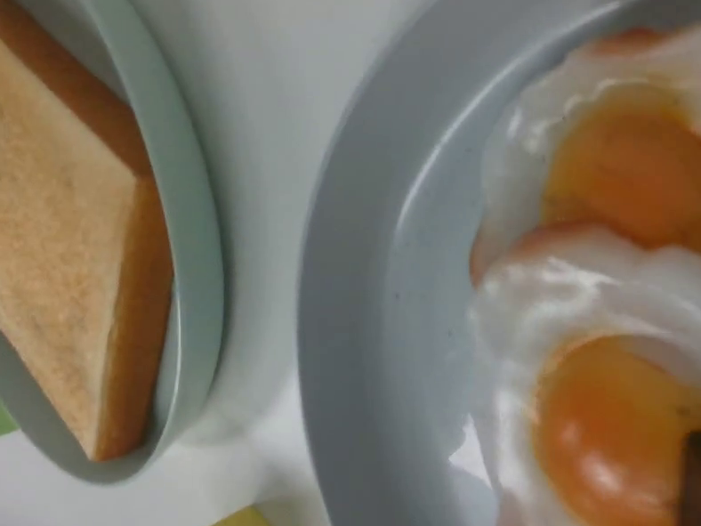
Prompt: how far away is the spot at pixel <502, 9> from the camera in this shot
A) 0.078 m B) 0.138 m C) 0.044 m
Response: B)

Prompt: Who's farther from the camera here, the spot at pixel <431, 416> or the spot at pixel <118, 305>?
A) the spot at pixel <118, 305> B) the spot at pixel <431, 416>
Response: A)

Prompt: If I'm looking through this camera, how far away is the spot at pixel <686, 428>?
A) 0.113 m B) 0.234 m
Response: A)

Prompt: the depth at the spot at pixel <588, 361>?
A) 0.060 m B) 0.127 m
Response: B)

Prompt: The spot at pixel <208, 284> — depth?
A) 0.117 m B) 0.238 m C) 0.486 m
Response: B)

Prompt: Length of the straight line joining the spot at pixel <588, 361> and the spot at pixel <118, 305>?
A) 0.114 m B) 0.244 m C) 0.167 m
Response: C)

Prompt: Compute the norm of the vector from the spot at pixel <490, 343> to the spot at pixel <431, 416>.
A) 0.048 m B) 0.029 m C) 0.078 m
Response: A)

